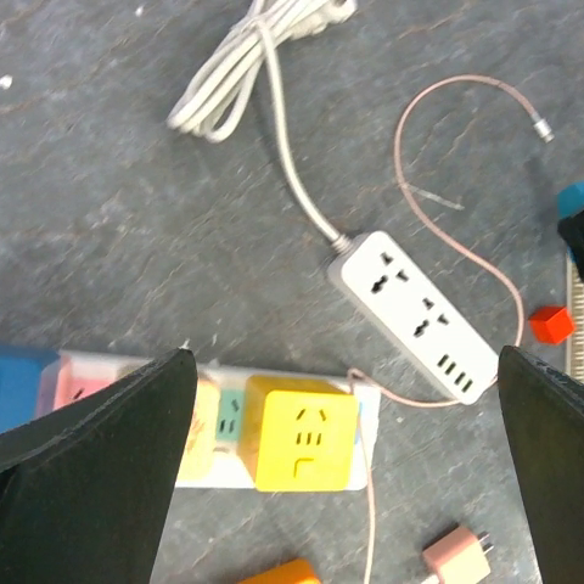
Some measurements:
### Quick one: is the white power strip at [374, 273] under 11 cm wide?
yes

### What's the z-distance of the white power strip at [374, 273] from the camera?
39 cm

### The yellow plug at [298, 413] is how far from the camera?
31 cm

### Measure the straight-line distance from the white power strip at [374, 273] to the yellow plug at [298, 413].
13 cm

